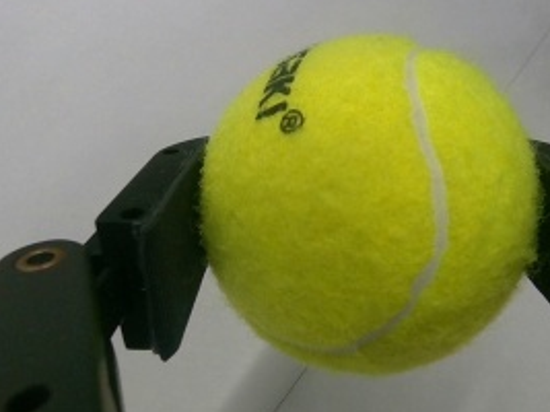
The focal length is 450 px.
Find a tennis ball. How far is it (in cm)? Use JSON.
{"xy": [369, 180], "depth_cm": 7.4}
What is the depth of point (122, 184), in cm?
19.1
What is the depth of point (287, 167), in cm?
7.7
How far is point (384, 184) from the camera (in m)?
0.074
